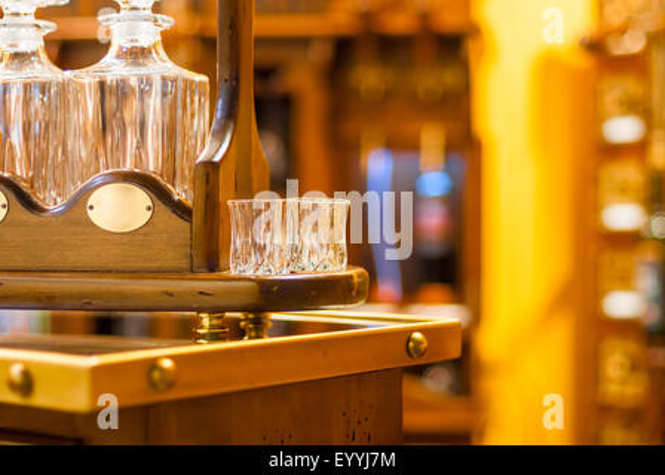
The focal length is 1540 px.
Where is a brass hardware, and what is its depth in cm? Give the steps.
Position in the image: (120, 208)
Opposite edges: (88, 207), (153, 208)
Size in the image = sqrt((153 - 88)**2 + (208 - 207)**2) = 65 px
Physical size ~ 4.8 cm
Depth = focal length * physical size / size in the image = 1540 * 4.8 / 65 = 113.7 cm
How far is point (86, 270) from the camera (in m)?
1.125
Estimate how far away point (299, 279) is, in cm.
108.1
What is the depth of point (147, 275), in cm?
109.3
